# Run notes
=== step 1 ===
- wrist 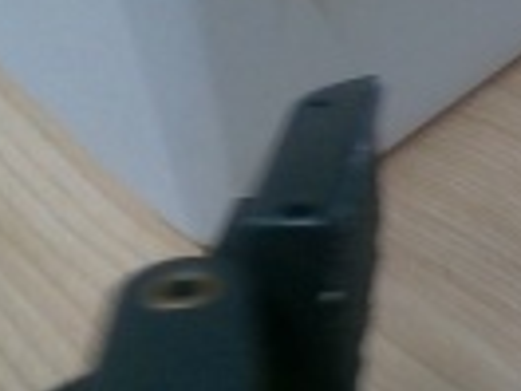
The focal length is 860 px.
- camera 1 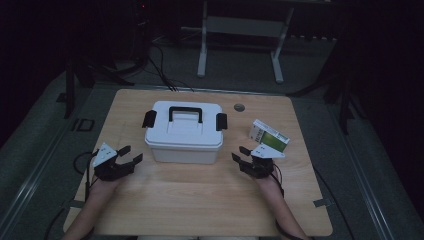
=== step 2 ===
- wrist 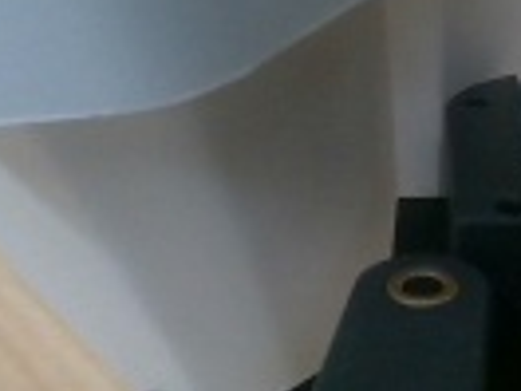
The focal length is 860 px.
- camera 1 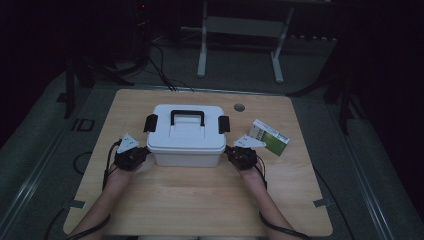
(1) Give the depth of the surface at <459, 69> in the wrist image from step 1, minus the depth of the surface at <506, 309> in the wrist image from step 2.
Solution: 0.125 meters
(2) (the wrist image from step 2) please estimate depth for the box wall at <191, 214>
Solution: About 0.084 meters
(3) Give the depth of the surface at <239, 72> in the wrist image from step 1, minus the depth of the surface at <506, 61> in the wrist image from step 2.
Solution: 0.054 meters
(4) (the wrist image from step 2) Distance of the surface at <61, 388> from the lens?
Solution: About 0.181 meters
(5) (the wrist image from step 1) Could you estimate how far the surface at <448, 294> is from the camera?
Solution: About 0.180 meters
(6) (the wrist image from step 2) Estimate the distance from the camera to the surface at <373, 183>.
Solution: About 0.094 meters
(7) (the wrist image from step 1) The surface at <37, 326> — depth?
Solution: About 0.191 meters
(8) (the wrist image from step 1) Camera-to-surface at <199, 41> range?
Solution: About 0.146 meters
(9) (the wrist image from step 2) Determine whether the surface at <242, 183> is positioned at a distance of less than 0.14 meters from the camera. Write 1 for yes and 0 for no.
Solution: 1
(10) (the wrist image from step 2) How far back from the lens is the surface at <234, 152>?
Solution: About 0.080 meters
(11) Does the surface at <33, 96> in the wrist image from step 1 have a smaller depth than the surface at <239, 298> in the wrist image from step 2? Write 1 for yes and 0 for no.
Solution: 0
